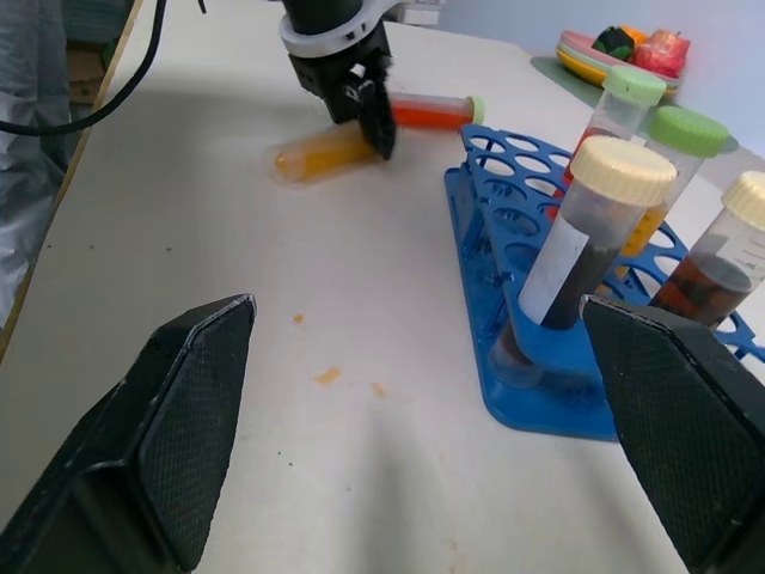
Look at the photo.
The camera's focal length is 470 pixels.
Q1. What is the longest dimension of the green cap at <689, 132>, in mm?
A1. 35 mm

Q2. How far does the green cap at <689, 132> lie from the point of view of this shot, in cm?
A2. 22.5 cm

